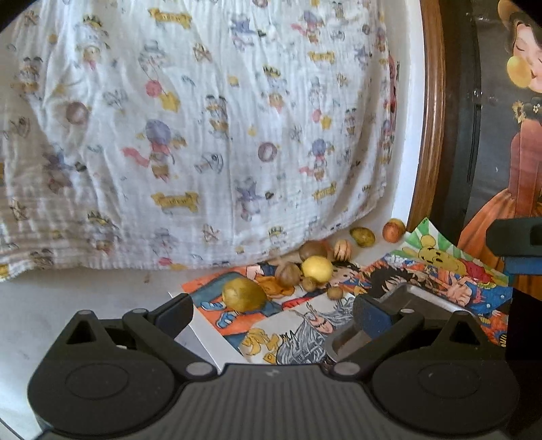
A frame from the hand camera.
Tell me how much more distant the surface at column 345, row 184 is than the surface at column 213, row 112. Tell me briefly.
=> Roughly 10.3 in.
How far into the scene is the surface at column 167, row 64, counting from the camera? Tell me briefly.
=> 10.8 in or so.
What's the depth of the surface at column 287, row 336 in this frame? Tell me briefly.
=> Its depth is about 13.3 in.
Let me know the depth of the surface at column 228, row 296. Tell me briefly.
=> The surface at column 228, row 296 sits about 14.6 in away.
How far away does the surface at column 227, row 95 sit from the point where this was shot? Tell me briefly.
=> 13.5 in or so.
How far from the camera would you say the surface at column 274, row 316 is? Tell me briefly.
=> Around 15.0 in.
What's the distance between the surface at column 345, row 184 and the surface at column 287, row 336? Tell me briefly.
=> Roughly 16.1 in.
